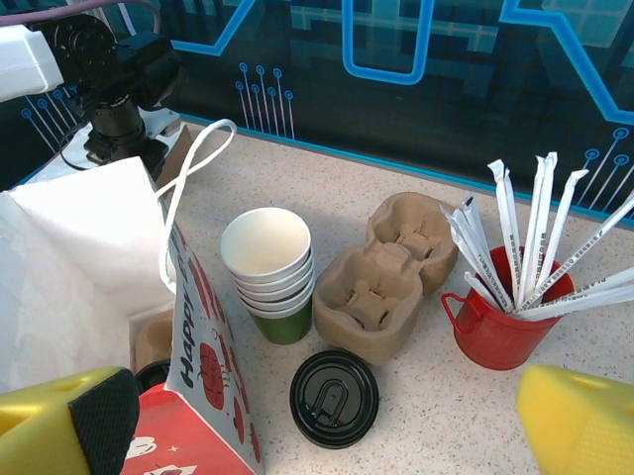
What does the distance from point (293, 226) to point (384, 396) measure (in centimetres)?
22.1

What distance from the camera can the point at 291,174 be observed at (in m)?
0.70

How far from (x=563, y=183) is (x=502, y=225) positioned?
287mm

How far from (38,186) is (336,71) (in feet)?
1.59

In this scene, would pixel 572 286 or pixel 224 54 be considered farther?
pixel 224 54

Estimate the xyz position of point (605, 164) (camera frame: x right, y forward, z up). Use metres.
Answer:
(0.418, 0.558, 0.112)

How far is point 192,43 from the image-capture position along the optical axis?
0.73 metres

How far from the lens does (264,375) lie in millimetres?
463

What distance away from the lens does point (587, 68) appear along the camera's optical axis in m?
0.49

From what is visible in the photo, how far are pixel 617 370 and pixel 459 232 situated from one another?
279 millimetres

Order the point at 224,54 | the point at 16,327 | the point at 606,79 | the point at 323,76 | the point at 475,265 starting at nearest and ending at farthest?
the point at 16,327 < the point at 475,265 < the point at 606,79 < the point at 323,76 < the point at 224,54

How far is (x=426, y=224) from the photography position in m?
0.49

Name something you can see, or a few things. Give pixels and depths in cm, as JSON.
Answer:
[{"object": "red cup", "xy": [495, 332], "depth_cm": 39.2}, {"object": "black lid", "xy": [336, 399], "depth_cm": 39.7}, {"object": "open red-and-white paper bag", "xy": [94, 268], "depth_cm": 38.6}, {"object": "brown cardboard carrier", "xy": [388, 280], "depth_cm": 43.5}]

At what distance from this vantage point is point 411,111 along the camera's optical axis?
0.63m

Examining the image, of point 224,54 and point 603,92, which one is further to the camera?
point 224,54

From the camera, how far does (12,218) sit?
1.001ft

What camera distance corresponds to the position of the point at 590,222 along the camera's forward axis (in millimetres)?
589

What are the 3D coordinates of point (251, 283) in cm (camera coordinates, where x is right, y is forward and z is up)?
(-6.3, 36.2, -3.9)
